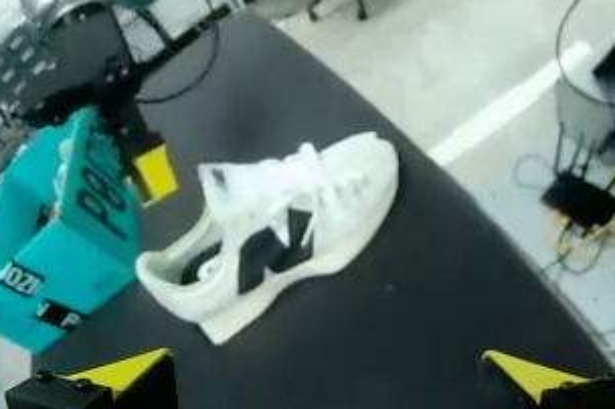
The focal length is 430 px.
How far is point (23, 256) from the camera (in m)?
0.459
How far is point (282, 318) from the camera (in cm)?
42.6
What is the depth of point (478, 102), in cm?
152.4
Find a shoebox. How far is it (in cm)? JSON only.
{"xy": [59, 239], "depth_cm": 47.3}
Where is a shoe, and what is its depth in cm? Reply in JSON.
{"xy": [290, 219], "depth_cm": 39.5}
